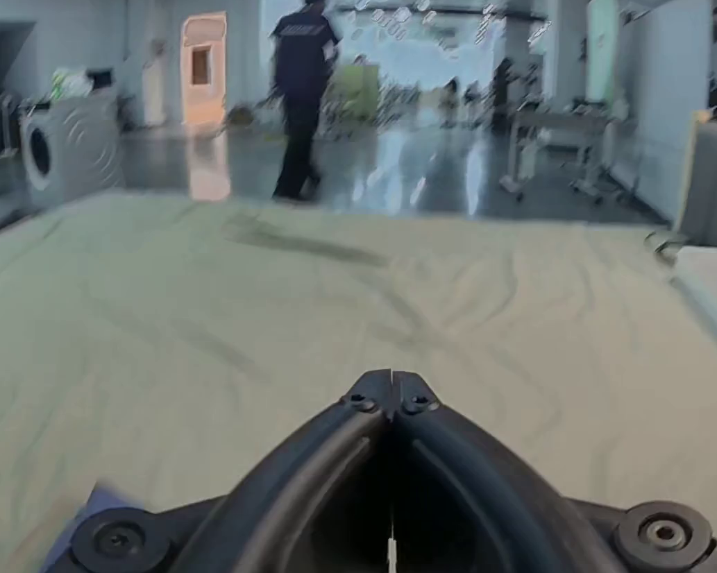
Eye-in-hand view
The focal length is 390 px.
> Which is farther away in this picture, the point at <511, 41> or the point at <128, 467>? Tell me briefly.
My answer is the point at <511, 41>.
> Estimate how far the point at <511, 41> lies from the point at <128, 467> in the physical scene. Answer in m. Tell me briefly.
7.562 metres
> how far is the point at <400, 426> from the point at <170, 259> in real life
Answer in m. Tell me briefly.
0.802 metres
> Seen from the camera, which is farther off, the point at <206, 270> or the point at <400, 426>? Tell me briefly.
The farther one is the point at <206, 270>.
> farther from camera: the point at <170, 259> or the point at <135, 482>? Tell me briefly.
Probably the point at <170, 259>.
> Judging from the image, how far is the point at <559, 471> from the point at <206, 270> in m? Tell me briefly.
I'd say 0.669 metres.
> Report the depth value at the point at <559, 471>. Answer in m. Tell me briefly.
0.352 metres, roughly.
